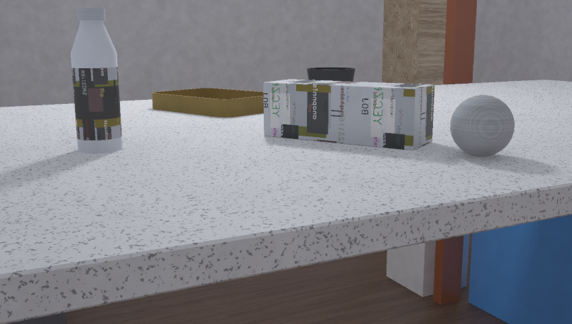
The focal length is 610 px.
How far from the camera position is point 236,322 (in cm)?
217.3

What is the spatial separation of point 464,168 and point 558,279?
154.7 centimetres

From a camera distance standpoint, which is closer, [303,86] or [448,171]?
[448,171]

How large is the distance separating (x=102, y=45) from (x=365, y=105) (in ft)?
1.015

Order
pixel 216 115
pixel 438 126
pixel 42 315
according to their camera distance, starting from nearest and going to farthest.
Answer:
pixel 42 315 → pixel 438 126 → pixel 216 115

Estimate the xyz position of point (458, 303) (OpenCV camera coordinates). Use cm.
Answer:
(65.9, 54.1, 232.2)

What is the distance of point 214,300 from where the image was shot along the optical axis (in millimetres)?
2364

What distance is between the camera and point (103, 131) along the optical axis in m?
0.690

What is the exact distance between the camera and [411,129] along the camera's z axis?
2.279 feet

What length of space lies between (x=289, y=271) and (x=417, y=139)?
2013 millimetres

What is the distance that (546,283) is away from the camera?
6.507 ft

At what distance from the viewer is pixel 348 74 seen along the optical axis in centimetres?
100.3

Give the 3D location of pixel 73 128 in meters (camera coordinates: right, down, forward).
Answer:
(-0.309, -0.049, 0.884)

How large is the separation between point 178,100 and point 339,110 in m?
0.411

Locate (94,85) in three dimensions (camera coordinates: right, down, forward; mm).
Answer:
(-214, -85, 678)

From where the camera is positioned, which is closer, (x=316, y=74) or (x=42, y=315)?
(x=42, y=315)

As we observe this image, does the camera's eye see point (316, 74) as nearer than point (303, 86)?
No

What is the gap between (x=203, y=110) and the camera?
102.0 cm

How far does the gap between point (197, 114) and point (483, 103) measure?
53.4cm

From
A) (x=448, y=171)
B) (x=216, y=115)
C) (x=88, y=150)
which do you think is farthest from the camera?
(x=216, y=115)

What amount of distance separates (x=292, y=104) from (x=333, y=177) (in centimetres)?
22.6

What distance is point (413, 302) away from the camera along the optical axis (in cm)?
233.6

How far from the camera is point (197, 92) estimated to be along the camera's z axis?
1.205 m
